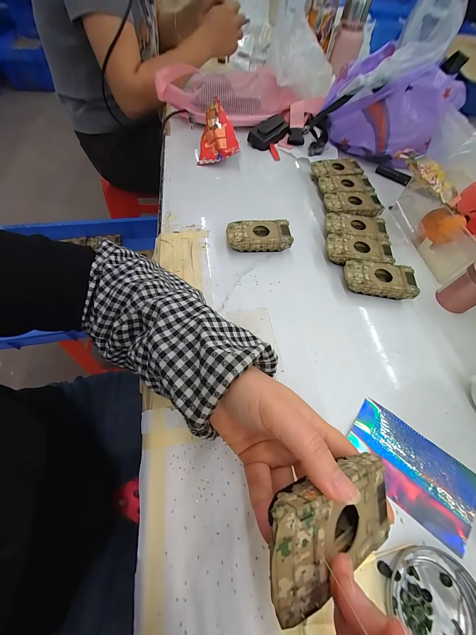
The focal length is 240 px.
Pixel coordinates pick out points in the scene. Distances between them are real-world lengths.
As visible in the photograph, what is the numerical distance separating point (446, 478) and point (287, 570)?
227 millimetres

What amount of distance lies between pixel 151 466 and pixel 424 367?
33.2 centimetres

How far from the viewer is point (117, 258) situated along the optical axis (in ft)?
0.904

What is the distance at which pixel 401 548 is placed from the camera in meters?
0.209

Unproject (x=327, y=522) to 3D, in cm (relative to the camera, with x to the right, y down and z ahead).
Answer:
(4.6, 10.6, 12.4)

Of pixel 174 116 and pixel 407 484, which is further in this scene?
pixel 174 116

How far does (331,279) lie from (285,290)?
7.6 cm

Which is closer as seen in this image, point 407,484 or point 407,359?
point 407,484

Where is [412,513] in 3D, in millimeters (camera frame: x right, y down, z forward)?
(163, 183, 224)

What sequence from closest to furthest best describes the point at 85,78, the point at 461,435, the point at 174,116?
the point at 461,435 < the point at 174,116 < the point at 85,78

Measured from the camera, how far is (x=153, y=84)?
52.5cm

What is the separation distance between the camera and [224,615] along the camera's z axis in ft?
0.607

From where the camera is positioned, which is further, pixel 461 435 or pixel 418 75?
pixel 418 75

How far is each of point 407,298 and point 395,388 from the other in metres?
0.130

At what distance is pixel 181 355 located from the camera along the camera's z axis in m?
0.182

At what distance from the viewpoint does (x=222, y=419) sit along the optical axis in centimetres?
19.2

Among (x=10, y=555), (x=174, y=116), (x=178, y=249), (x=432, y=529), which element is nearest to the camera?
(x=10, y=555)

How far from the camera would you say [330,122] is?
1.606 ft

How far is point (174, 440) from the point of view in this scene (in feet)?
0.784

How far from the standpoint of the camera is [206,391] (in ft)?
0.551

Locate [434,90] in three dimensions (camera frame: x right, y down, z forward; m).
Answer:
(0.340, -0.393, 0.415)

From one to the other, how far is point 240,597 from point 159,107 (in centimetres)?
84.5

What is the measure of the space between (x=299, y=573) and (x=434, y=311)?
14.38 inches
